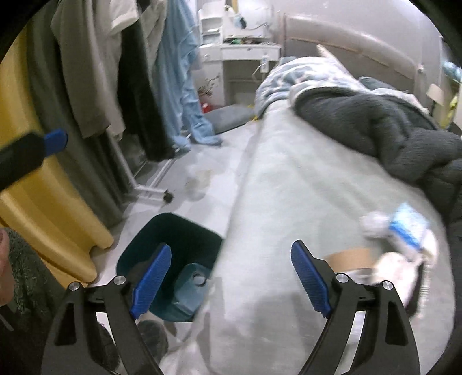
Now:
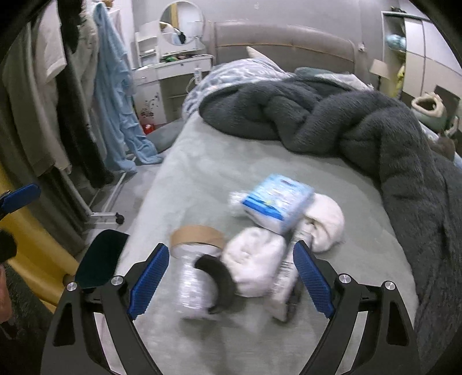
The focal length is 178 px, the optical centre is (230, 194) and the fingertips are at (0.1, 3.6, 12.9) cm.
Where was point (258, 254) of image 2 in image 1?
[404, 279]
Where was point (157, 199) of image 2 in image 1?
[272, 198]
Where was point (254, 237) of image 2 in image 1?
[400, 263]
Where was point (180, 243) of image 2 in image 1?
[353, 269]
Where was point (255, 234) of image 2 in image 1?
[400, 261]
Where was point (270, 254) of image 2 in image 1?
[411, 280]
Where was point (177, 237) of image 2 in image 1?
[345, 261]
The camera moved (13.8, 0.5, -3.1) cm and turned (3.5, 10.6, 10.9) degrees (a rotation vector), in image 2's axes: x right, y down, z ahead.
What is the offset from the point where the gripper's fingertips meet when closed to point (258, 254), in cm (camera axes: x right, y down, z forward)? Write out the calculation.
In image 1: (404, 279)
Lens distortion: too large to triangulate
Depth ≈ 15.1 cm
Right of the camera ≈ 2.5 cm
Down from the camera ≈ 5.4 cm
Offset = (right, down, depth) - fingertips = (2.5, 5.4, 15.1) - (0.1, 3.6, 12.9) = (2.4, 1.8, 2.2) cm
Between the fingers? no
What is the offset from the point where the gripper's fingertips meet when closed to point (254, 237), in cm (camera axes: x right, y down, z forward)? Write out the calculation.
In image 1: (400, 263)
Lens distortion: too large to triangulate
Depth ≈ 16.6 cm
Right of the camera = (x - centre x) × depth / focal length = (254 - 230) × 16.6 / 178 = 2.2 cm
Down from the camera = (y - centre y) × depth / focal length = (237 - 194) × 16.6 / 178 = 4.0 cm
Offset = (right, down, depth) - fingertips = (2.2, 4.0, 16.6) - (0.1, 3.6, 12.9) = (2.1, 0.4, 3.7) cm
Between the fingers? no
